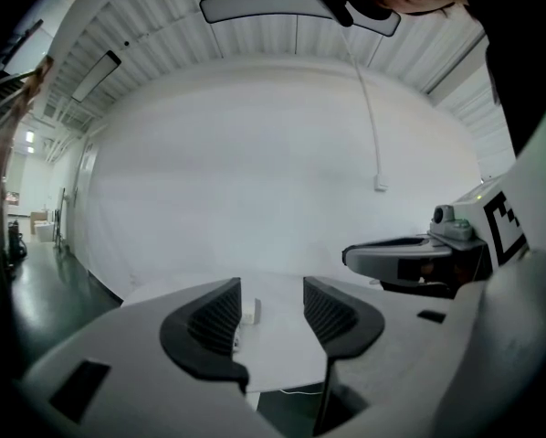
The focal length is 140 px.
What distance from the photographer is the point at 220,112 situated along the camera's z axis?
2.758ft

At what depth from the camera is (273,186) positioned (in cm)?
81.2

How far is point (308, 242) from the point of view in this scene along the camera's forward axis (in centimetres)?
78.9

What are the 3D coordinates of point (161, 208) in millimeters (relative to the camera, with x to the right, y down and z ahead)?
(-820, -73, 839)

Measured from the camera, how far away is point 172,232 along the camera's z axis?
2.718 feet

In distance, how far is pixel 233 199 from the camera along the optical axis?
820 mm

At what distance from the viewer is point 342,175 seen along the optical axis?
0.792 m

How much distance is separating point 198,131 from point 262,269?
1.083m

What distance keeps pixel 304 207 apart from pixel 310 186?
131 mm

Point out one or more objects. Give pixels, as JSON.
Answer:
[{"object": "dryer", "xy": [251, 311]}]

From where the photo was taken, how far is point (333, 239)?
783 millimetres

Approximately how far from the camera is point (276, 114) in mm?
822

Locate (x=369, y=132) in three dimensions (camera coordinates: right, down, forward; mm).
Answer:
(721, -640, 786)

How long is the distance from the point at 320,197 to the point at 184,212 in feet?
2.900

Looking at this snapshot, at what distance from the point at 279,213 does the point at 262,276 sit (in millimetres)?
392
